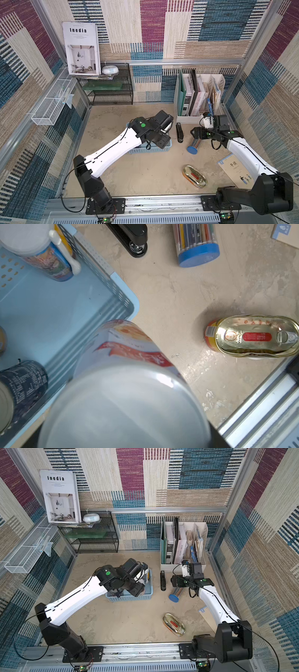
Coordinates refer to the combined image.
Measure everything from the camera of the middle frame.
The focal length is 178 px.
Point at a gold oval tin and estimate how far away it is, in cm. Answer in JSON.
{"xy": [258, 338], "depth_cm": 29.8}
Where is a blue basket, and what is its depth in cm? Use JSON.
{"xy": [118, 281], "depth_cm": 25.4}
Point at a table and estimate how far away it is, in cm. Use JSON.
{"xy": [170, 306], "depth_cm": 33.5}
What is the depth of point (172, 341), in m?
0.332
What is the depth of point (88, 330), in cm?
33.0
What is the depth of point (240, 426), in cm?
32.5
